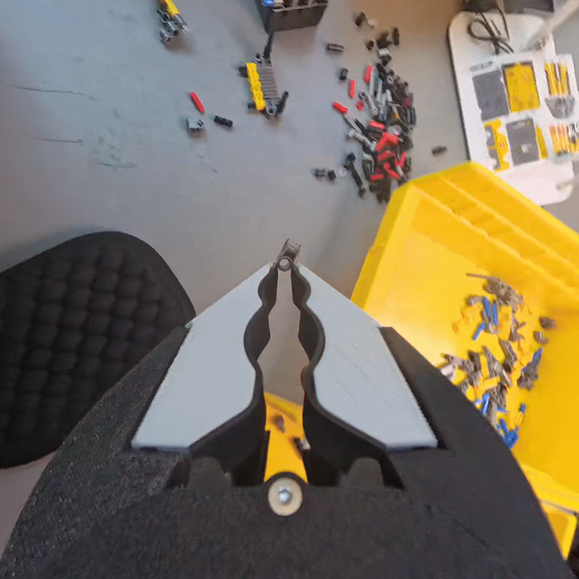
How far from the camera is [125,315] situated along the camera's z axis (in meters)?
0.235

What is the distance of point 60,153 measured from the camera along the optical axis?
24.2 centimetres

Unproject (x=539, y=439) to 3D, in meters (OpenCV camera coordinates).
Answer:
(0.285, 0.172, 0.348)

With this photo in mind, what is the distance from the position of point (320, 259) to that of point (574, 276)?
253 millimetres

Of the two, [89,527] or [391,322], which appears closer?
[89,527]

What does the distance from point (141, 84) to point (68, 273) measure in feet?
0.547

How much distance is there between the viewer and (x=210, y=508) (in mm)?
49

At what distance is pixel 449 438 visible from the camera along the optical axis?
64mm

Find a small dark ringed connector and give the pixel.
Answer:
[285,261]

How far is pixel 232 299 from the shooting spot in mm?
108

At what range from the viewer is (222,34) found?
281mm

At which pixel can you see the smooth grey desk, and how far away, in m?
(80, 128), 0.246 m

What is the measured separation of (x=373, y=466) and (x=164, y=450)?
0.042 metres

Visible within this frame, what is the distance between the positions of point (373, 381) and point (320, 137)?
11.36 inches

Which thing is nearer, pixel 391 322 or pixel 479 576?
pixel 479 576

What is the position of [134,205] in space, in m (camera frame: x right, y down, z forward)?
(-0.128, -0.068, 0.257)

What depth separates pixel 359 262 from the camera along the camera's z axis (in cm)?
31.8

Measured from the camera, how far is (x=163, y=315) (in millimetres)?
244
